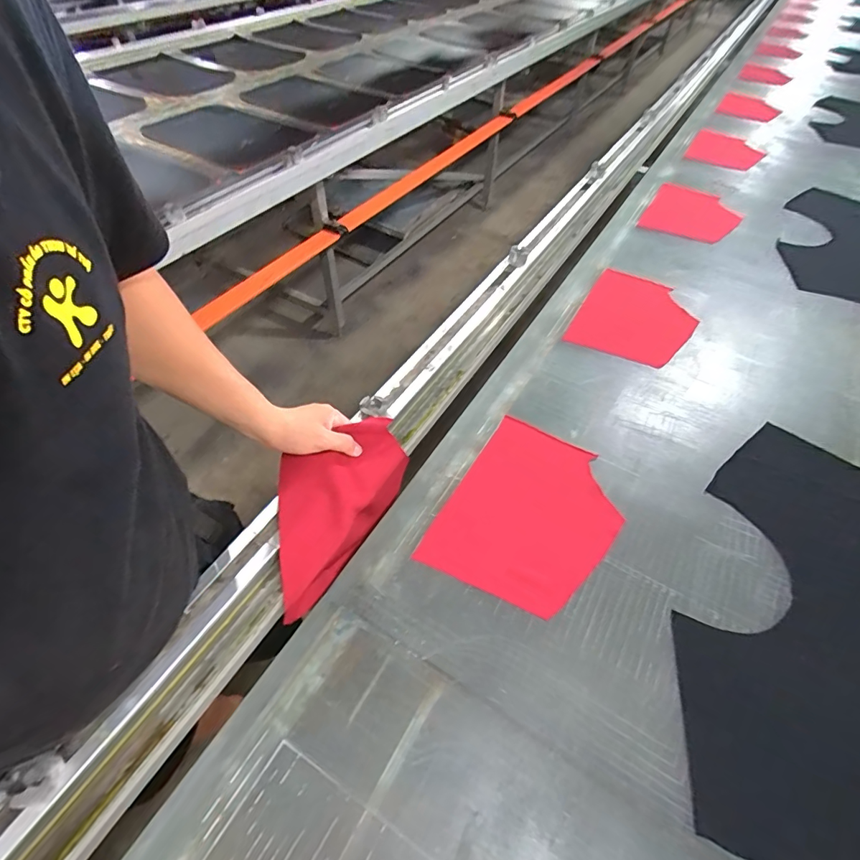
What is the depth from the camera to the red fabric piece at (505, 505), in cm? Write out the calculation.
Edges: (576, 445), (484, 591)
Actual span parallel to the image plane ≈ 23.1 cm
Span in the image = √((576 - 484)² + (591 - 445)²) = 173 px
Focal length ≈ 460 px
Distance from the camera = focal length · actual span / span in the image = 460 · 23.1 / 173 = 61.4 cm
